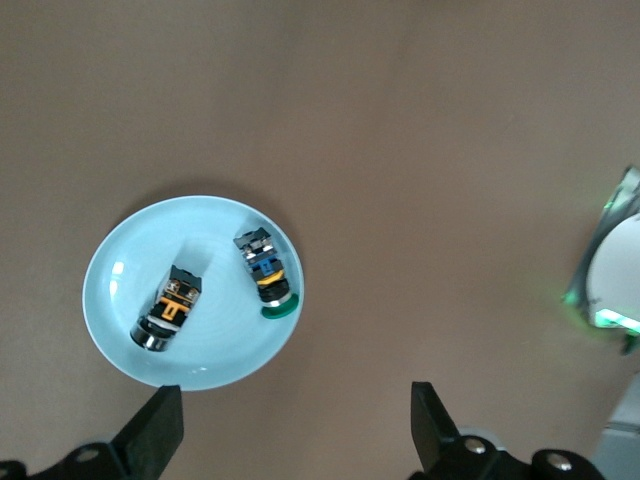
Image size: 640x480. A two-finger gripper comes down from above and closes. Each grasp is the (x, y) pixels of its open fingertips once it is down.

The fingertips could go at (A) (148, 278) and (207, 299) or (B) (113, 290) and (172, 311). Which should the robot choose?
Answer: A

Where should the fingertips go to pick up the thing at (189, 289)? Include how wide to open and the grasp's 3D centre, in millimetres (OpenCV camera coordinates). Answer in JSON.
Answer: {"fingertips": [[140, 293], [194, 317]], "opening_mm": 51, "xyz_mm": [-137, 54, 341]}

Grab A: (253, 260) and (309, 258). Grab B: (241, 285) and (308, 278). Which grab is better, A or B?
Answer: B

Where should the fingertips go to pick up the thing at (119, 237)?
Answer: [[243, 292], [310, 283]]

